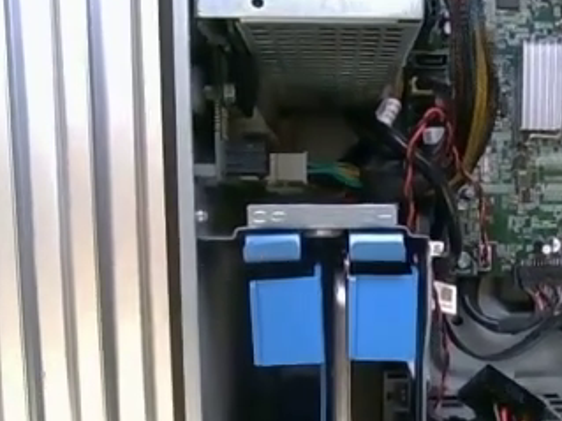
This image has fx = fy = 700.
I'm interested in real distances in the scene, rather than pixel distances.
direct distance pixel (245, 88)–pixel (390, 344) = 9.6 cm
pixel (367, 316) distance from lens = 20.7 cm
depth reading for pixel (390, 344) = 20.6 cm
